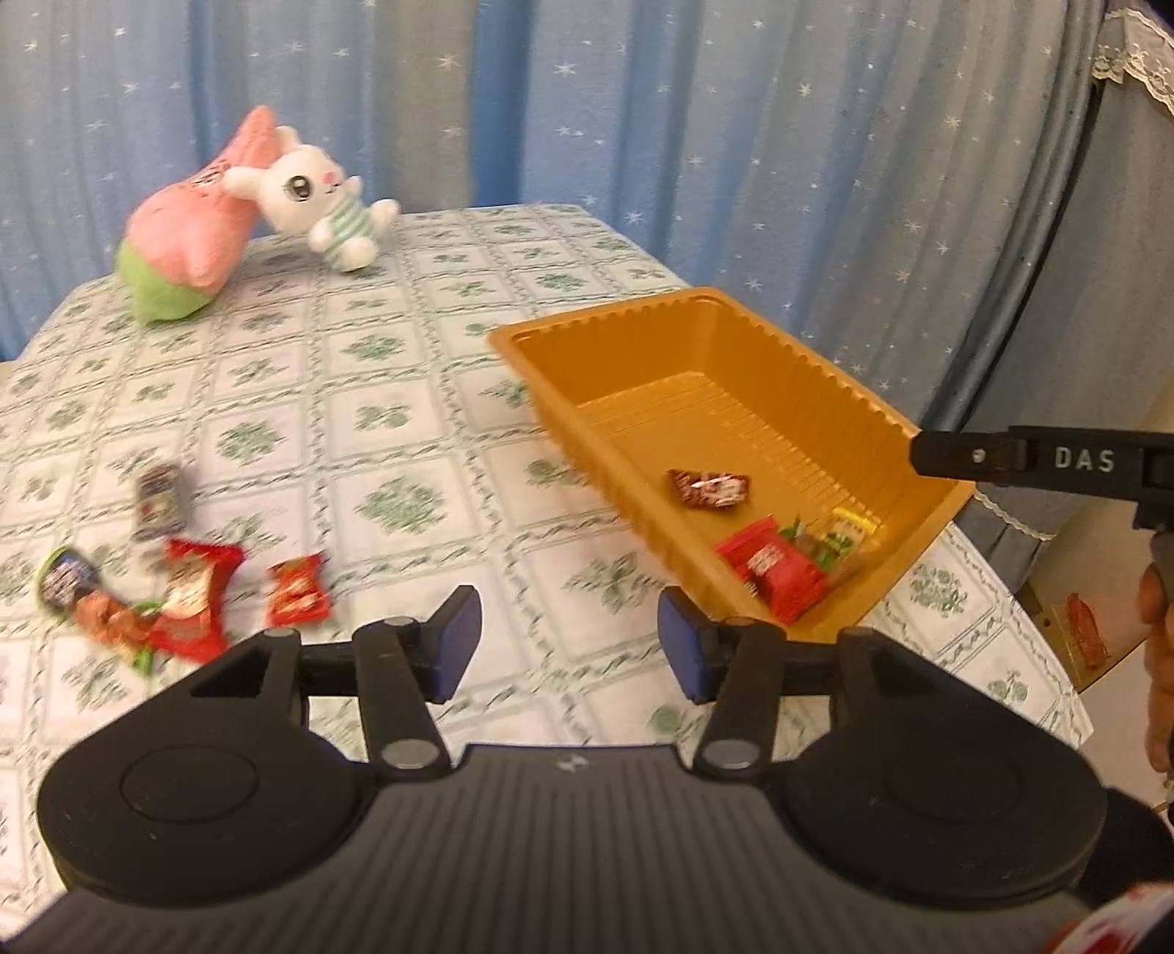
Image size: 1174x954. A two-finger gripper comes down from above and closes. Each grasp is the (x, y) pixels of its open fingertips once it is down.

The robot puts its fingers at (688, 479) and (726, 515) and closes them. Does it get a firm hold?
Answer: No

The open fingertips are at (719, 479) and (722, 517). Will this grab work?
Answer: Yes

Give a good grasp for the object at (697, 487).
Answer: [[655, 483], [756, 508]]

